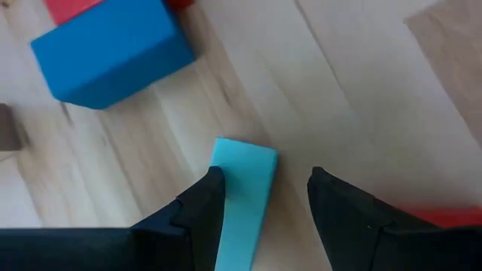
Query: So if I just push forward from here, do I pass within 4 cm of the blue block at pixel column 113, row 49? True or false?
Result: False
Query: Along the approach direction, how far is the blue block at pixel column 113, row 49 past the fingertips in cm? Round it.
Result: 1 cm
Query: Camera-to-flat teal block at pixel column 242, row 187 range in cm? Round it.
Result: 11 cm
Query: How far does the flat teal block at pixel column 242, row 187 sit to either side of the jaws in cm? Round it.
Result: Left: 1 cm
